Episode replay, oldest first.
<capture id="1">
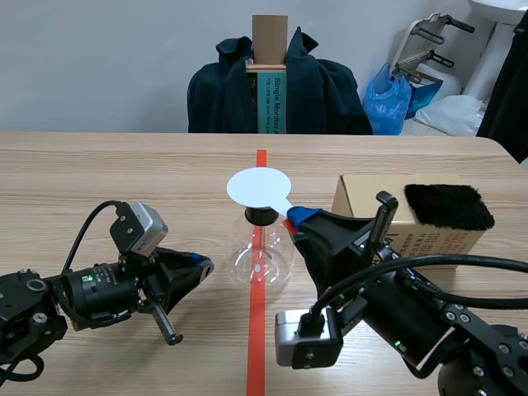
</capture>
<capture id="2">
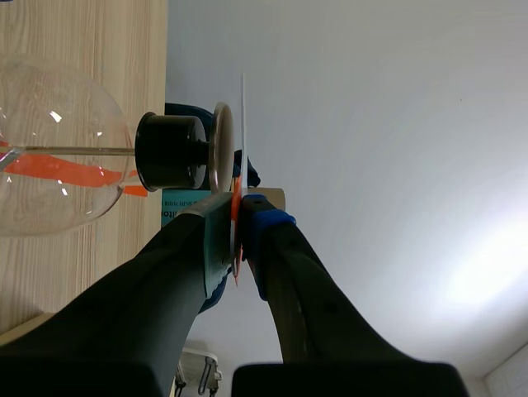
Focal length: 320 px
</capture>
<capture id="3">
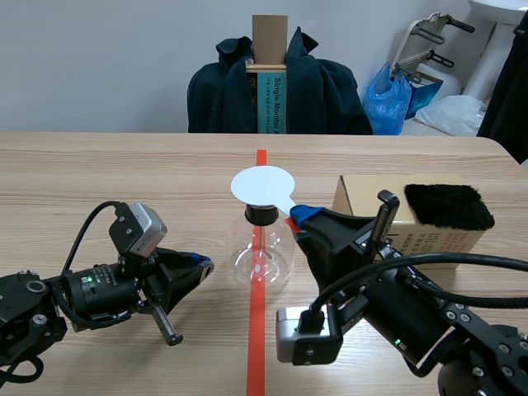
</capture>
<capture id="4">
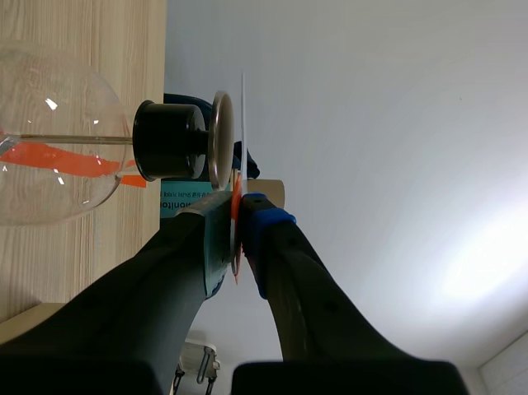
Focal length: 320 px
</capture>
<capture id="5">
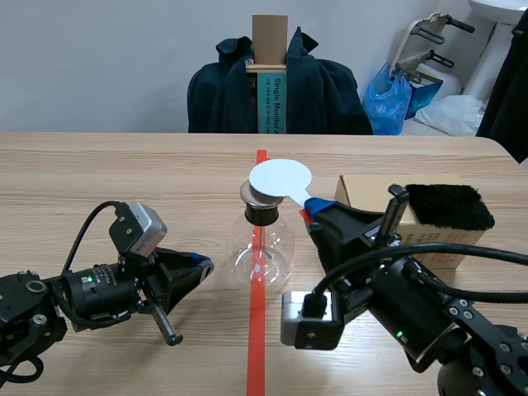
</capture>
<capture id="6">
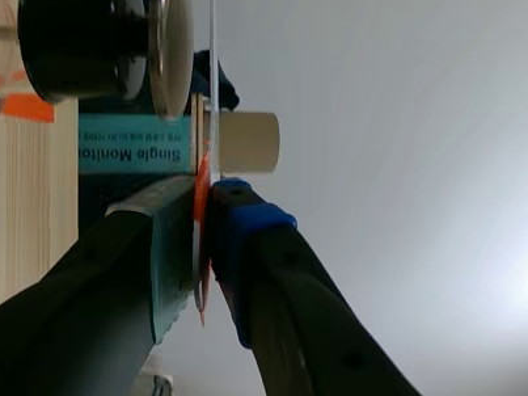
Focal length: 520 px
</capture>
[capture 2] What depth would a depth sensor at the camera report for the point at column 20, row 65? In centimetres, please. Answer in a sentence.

That's 22.3 cm.

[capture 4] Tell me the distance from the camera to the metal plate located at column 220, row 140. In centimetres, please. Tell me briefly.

Roughly 15.0 cm.

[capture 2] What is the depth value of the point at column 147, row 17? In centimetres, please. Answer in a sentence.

It's 44.3 cm away.

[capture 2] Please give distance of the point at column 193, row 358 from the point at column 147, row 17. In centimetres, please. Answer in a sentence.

My estimate is 203.6 cm.

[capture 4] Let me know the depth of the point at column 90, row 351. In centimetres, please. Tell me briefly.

5.3 cm from the camera.

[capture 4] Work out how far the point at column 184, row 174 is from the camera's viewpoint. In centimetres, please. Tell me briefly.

Depth: 15.3 cm.

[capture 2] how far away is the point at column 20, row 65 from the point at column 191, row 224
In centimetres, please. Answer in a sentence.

That's roughly 22.2 cm.

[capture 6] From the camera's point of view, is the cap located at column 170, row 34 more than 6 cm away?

yes

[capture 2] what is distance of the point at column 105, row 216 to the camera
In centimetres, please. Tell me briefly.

34.4 cm or so.

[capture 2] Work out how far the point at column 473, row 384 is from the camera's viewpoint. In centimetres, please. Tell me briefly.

Depth: 219.6 cm.

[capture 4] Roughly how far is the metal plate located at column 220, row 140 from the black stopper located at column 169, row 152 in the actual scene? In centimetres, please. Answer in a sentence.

I'd say 2.4 cm.

